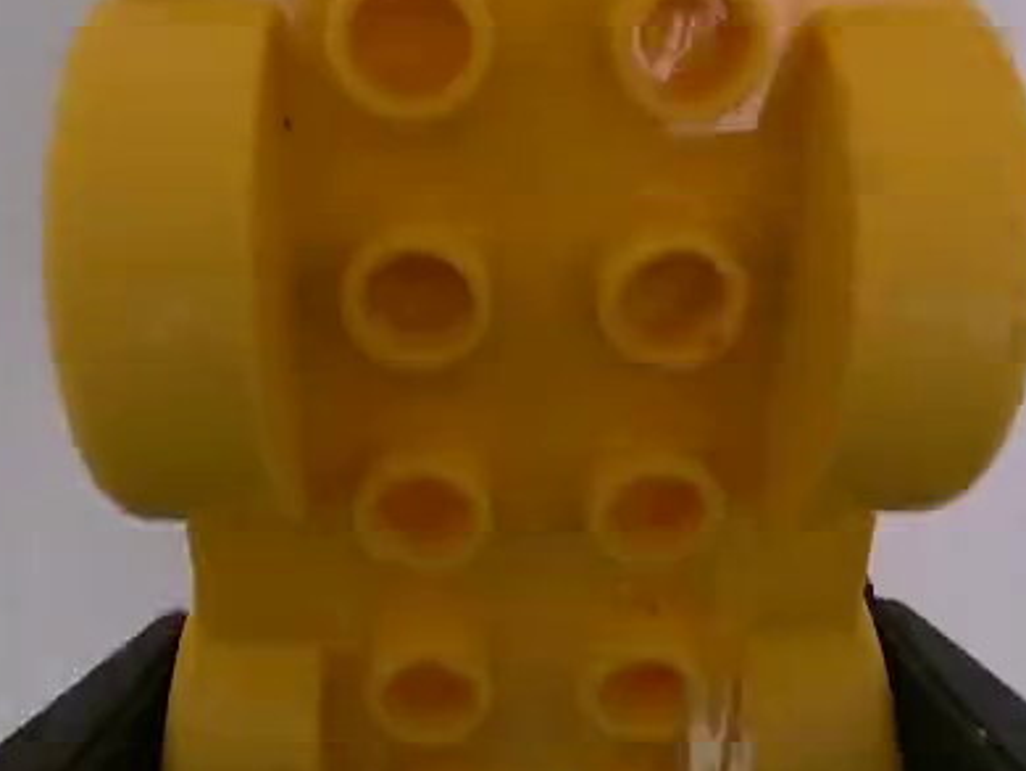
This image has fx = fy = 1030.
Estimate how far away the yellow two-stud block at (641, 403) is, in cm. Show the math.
True size ≈ 5.8 cm
Edge pixels: (67, 403), (1016, 403)
Size in pixels = 1016 - 67 = 949 px
Depth = focal length · true size / size in pixels = 1030 · 5.8 / 949 = 6.3 cm
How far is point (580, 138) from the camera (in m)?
0.066
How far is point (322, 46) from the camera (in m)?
0.065
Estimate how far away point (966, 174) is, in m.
0.060
